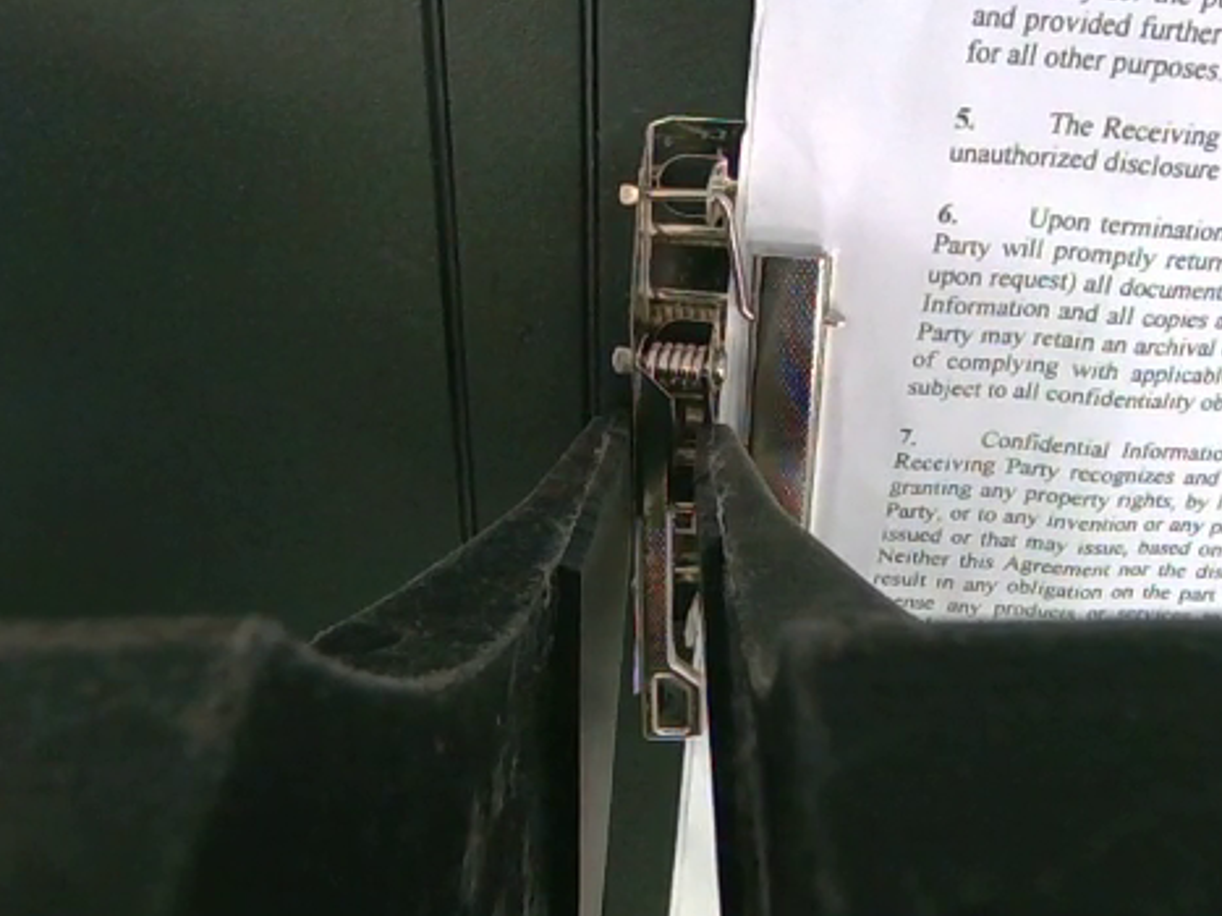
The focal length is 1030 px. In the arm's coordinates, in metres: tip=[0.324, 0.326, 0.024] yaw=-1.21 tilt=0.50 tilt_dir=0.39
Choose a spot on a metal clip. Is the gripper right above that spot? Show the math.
Metal clip: at (686, 252)
Where the gripper would land: (664, 448)
Offset right in the picture ≈ 0.003 m
Offset up in the picture ≈ 0.029 m
Picture right, in the arm's axes = (cos(yaw), sin(yaw)) = (cos(-1.21), sin(-1.21)) = (0.353, -0.936)
Picture up, in the arm's axes = (-sin(yaw), cos(yaw)) = (0.936, 0.353)
Move = offset right × picture right + offset up × picture up = 0.003 × (0.353, -0.936) + 0.029 × (0.936, 0.353) = (0.028, 0.007) m
New position = tip + move = (0.324, 0.326) + (0.028, 0.007) = (0.352, 0.333) m
Length of the move = √(0.028² + 0.007²) = 0.029 m
Lined up (within 0.02 m)? 0.029 ≥ 0.02, so no
